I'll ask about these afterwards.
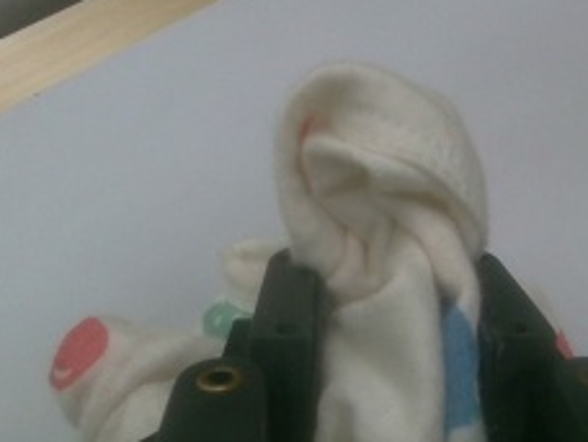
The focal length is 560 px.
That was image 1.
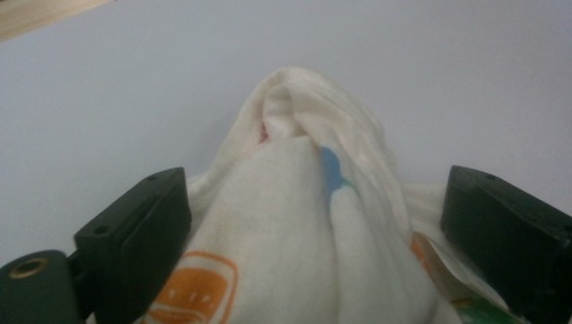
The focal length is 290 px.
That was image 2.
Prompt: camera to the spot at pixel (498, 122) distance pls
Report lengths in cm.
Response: Roughly 14.5 centimeters

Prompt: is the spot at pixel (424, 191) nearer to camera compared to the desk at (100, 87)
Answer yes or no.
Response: Yes

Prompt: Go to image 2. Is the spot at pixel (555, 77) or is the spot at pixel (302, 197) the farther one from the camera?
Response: The spot at pixel (555, 77)

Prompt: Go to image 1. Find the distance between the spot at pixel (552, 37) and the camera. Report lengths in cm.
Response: Roughly 27.2 centimeters

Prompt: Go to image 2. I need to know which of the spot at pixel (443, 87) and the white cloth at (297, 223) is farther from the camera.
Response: The spot at pixel (443, 87)

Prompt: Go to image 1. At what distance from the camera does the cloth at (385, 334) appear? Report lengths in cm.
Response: Roughly 8.0 centimeters

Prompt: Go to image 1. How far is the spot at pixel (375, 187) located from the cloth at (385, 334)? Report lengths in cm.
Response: Roughly 2.3 centimeters

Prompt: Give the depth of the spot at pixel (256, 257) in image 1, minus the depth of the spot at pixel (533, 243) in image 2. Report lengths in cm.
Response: 5.2 centimeters

